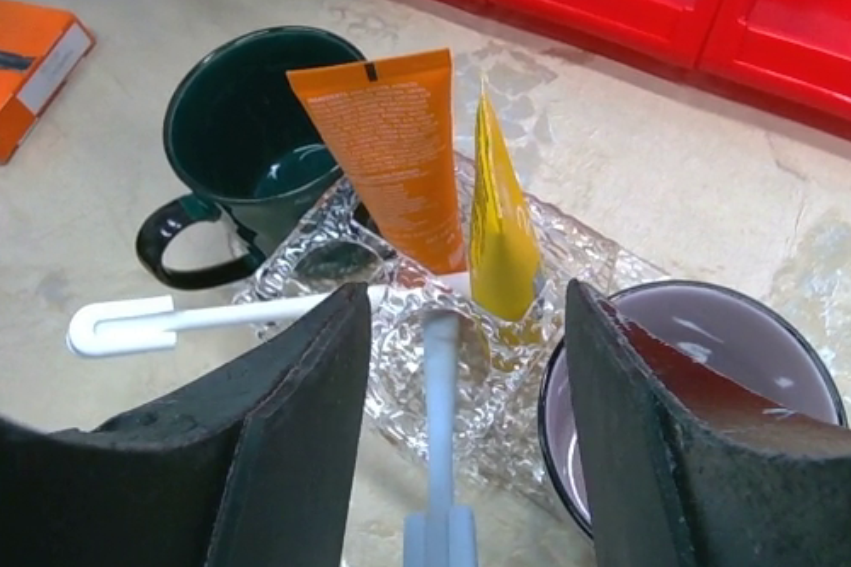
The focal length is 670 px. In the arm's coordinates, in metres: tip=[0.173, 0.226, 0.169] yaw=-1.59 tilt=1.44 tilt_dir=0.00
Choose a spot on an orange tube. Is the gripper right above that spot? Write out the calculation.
Orange tube: at (387, 147)
Where the gripper would land: (493, 395)
Gap right in the picture ≈ -0.029 m
Gap up in the picture ≈ 0.065 m
Picture right, in the arm's axes = (cos(yaw), sin(yaw)) = (cos(-1.59), sin(-1.59)) = (-0.019, -1.000)
Picture up, in the arm's axes = (-sin(yaw), cos(yaw)) = (1.000, -0.019)
Move = gap right * picture right + gap up * picture up = -0.029 * (-0.019, -1.000) + 0.065 * (1.000, -0.019) = (0.066, 0.028) m
New position = tip + move = (0.173, 0.226) + (0.066, 0.028) = (0.239, 0.254) m
Distance to move = sqrt(0.066^2 + 0.028^2) = 0.072 m
Lined up (within 0.02 m)? 0.072 >= 0.02, so no
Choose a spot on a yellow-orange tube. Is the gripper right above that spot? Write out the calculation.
Yellow-orange tube: at (499, 215)
Where the gripper would land: (493, 395)
Gap right in the picture ≈ 0.007 m
Gap up in the picture ≈ 0.026 m
Picture right, in the arm's axes = (cos(yaw), sin(yaw)) = (cos(-1.59), sin(-1.59)) = (-0.019, -1.000)
Picture up, in the arm's axes = (-sin(yaw), cos(yaw)) = (1.000, -0.019)
Move = gap right * picture right + gap up * picture up = 0.007 * (-0.019, -1.000) + 0.026 * (1.000, -0.019) = (0.026, -0.007) m
New position = tip + move = (0.173, 0.226) + (0.026, -0.007) = (0.199, 0.219) m
Distance to move = sqrt(0.026^2 + (-0.007)^2) = 0.027 m
Lined up (within 0.02 m)? 0.027 >= 0.02, so no
